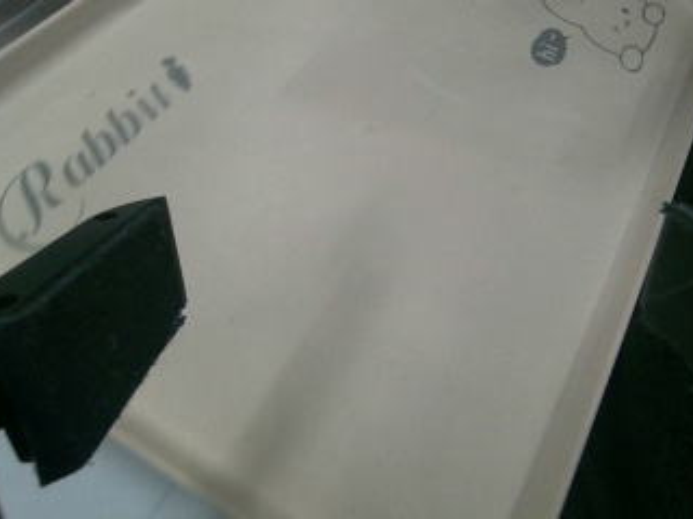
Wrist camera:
The distance from the camera to the surface at (237, 411) is 0.16 m.
The distance from the camera to the surface at (626, 370) is 0.22 m.
The distance from the camera to the surface at (189, 323) is 0.17 m.
The distance from the camera to the surface at (449, 435) is 0.16 m.
The distance from the camera to the surface at (165, 362) is 0.17 m.
The distance from the camera to the surface at (124, 27) is 0.22 m.
Measured from the camera, the surface at (386, 145) is 0.21 m away.
Going straight from the surface at (165, 362) to the surface at (449, 435) covers 0.10 m.
